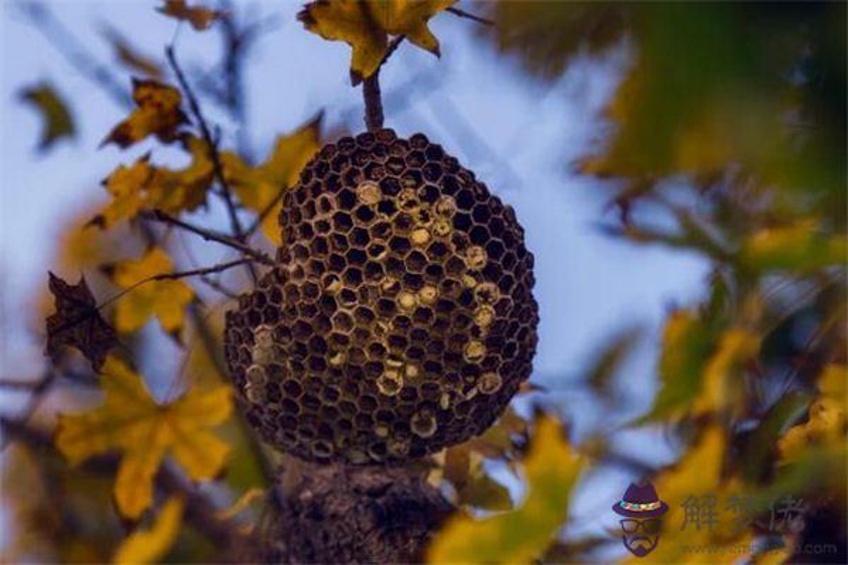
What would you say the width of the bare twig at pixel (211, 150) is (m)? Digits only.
0.003
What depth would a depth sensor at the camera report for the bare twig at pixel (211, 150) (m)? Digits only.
0.602
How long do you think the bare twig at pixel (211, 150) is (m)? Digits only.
0.083
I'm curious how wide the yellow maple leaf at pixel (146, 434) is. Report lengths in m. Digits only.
0.052
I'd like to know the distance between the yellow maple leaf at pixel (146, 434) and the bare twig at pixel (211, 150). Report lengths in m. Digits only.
0.103
